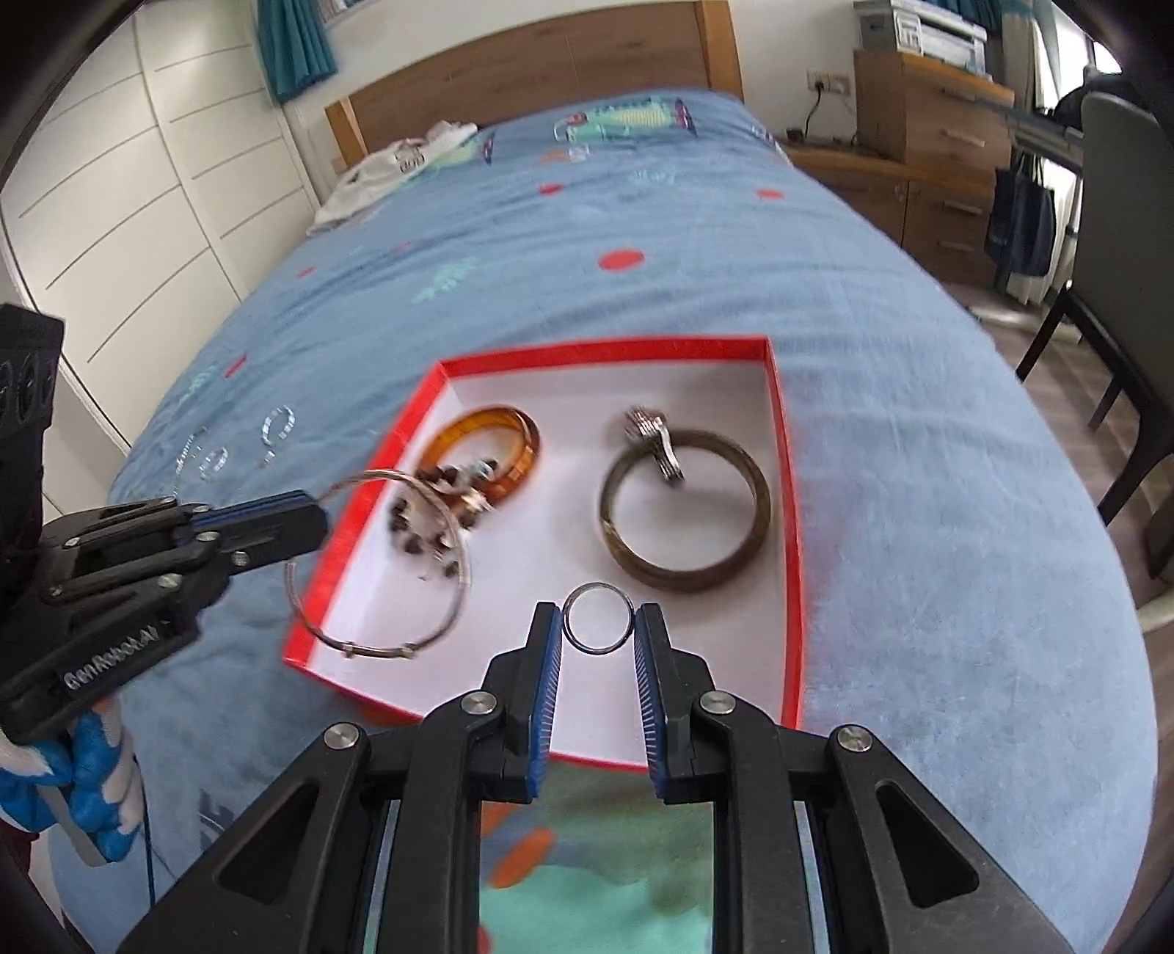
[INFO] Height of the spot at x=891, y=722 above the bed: 0.0 cm
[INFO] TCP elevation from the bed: 4.3 cm
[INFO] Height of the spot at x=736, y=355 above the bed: 2.3 cm
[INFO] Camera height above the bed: 16.6 cm
